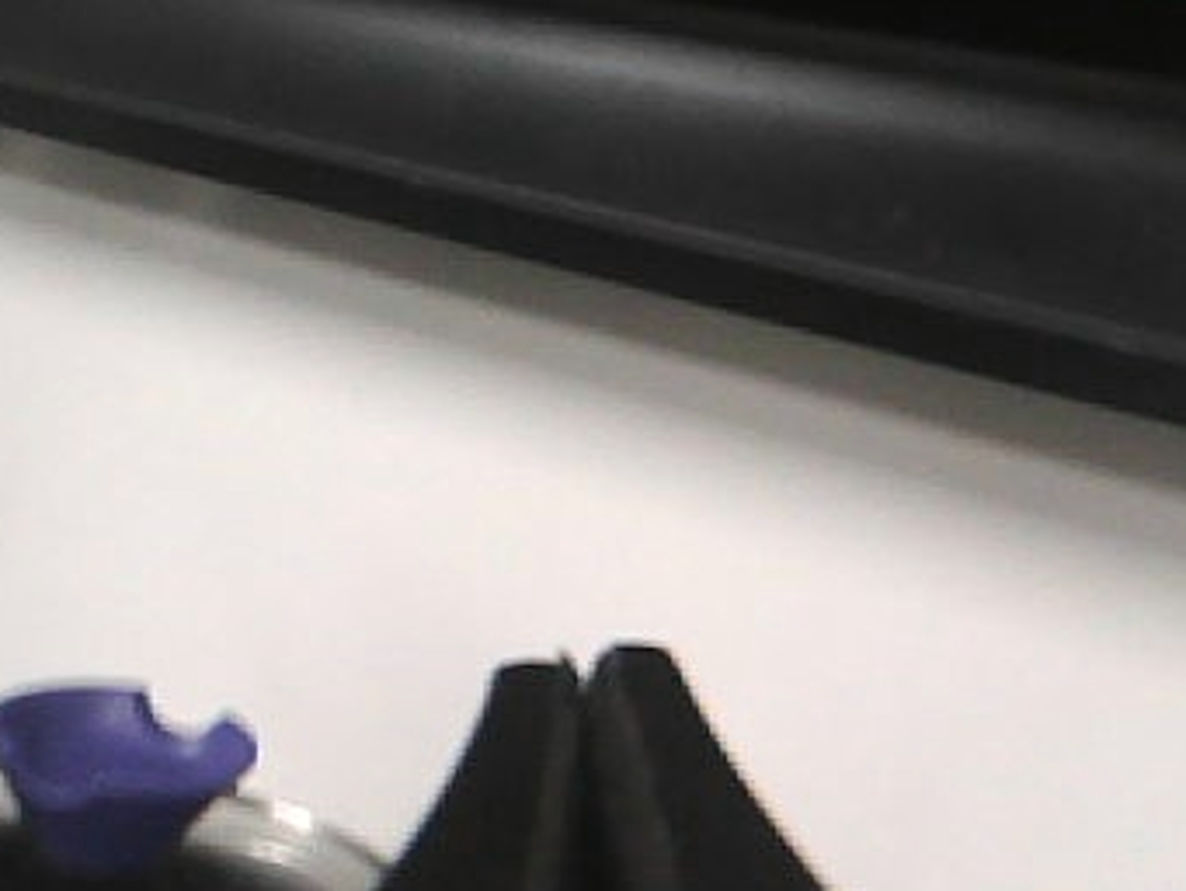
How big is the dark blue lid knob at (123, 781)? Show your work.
Physical span ≈ 4.8 cm
Edge pixels: (8, 781), (234, 781)
Span in the image = 234 - 8 = 226 px
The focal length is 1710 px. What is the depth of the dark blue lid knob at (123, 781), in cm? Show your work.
Distance from the camera = focal length × physical span / span in the image = 1710 × 4.8 / 226 = 36.3 cm
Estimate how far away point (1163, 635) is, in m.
0.521
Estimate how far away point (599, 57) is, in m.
0.554
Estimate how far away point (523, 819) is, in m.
0.085
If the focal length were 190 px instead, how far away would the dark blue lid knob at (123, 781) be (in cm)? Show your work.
Distance from the camera = focal length × physical span / span in the image = 190 × 4.8 / 226 = 4.0 cm
